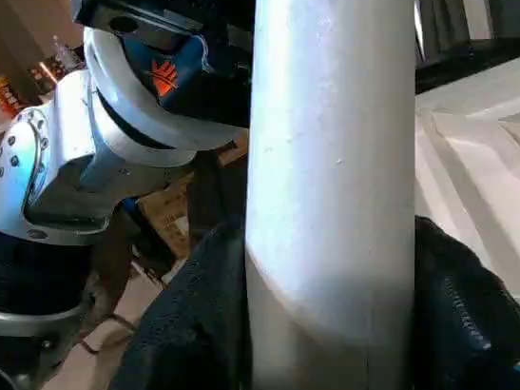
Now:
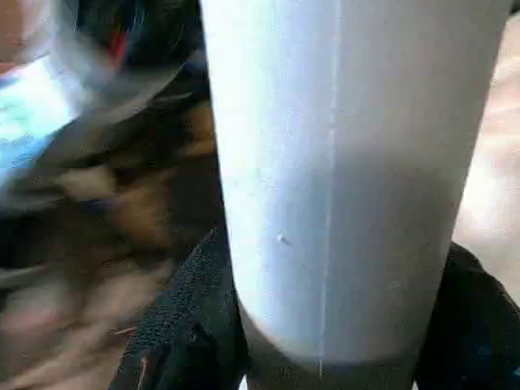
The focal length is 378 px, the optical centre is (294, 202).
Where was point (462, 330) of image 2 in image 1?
on the gripper
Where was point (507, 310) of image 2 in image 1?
on the gripper
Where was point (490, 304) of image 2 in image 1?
on the gripper
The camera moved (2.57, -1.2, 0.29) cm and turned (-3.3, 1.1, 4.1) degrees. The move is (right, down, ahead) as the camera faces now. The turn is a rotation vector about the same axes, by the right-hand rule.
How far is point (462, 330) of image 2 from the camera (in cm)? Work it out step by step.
Same point in image 1: it moves with the camera, so can't triangulate
Depth by eye ≈ 6.7 cm
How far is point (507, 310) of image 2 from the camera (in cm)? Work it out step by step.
Same point in image 1: it moves with the camera, so can't triangulate
Depth by eye ≈ 6.7 cm
